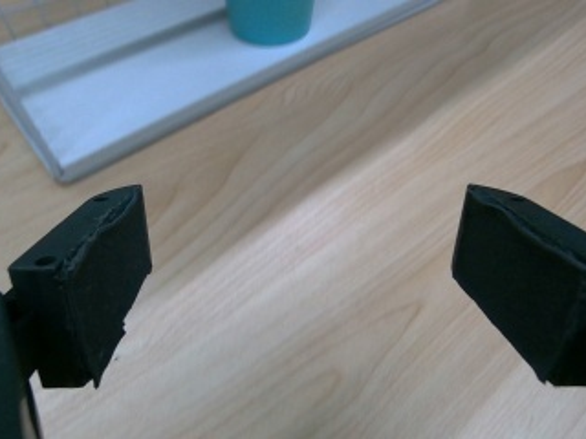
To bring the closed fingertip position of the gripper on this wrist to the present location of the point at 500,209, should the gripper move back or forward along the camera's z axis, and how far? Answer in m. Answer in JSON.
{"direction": "back", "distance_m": 0.026}

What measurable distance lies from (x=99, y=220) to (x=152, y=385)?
97 mm

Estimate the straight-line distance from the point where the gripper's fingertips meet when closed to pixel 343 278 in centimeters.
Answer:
7.5

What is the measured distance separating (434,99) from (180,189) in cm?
17.8

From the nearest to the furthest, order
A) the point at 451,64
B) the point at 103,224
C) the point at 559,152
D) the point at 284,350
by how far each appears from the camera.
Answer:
the point at 103,224, the point at 284,350, the point at 559,152, the point at 451,64

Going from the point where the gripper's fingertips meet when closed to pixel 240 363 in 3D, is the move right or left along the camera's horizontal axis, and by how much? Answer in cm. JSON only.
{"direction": "left", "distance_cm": 2.6}

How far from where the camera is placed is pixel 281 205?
0.209m

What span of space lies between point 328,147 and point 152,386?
0.158 meters

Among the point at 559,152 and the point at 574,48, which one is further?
the point at 574,48

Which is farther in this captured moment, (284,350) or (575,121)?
(575,121)

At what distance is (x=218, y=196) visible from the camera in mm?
211

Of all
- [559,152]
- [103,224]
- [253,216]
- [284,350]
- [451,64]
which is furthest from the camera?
[451,64]

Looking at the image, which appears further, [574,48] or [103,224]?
[574,48]

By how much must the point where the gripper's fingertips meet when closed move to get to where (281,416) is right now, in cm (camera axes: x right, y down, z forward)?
(-0.9, 6.7, 3.4)

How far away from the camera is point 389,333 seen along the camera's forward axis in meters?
0.168

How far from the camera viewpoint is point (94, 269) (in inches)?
2.89

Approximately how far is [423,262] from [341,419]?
3.21 inches

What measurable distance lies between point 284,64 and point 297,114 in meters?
0.045

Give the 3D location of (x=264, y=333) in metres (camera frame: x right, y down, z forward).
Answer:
(-0.012, 0.048, 0.166)

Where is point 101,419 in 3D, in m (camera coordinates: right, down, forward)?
(-0.071, 0.074, 0.143)

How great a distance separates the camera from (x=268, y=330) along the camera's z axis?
16.7 cm

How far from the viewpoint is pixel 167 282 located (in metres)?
0.179

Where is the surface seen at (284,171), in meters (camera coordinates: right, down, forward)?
(-0.005, -0.027, 0.225)

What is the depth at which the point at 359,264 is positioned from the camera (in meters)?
0.188

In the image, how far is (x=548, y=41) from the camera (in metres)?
0.325

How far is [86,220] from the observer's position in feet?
0.263

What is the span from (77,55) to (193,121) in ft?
0.345
